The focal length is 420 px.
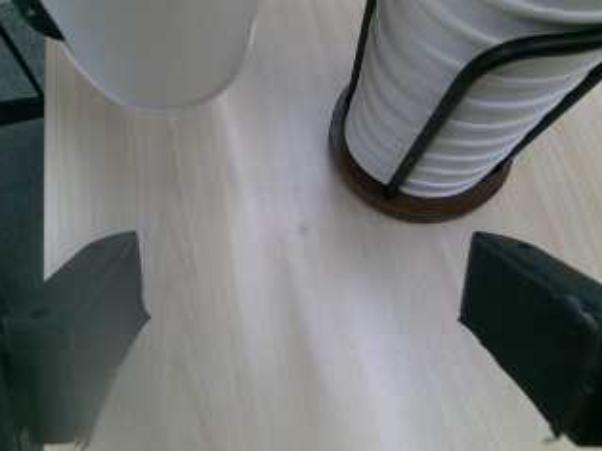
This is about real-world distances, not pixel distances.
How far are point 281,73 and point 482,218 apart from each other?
0.512ft

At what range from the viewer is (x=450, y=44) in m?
0.147

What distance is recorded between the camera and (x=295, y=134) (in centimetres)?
26.3

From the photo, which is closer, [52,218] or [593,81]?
[593,81]

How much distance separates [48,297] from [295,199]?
189mm

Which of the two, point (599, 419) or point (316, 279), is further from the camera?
point (316, 279)

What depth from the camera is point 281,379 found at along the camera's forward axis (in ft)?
0.709

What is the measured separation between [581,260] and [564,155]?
66 mm

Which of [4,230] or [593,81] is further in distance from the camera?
[4,230]

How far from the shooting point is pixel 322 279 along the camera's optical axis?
234 millimetres

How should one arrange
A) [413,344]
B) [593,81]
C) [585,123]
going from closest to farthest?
[593,81]
[413,344]
[585,123]

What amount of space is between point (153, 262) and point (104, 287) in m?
0.165

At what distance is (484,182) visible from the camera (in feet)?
0.792

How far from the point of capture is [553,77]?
0.151 m

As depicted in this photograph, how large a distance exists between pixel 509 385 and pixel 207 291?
16.6 cm

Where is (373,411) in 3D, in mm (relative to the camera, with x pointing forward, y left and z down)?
(214, -36, 95)

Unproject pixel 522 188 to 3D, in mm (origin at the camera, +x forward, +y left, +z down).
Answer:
(259, -131, -22)

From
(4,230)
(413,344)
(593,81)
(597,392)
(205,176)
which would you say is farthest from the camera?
(4,230)

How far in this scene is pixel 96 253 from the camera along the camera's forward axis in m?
0.082

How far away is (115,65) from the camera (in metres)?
0.151

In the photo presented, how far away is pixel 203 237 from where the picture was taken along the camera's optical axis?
0.238 m

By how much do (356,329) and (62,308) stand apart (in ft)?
0.599

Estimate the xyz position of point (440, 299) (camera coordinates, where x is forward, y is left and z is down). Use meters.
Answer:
(0.234, -0.076, 0.040)
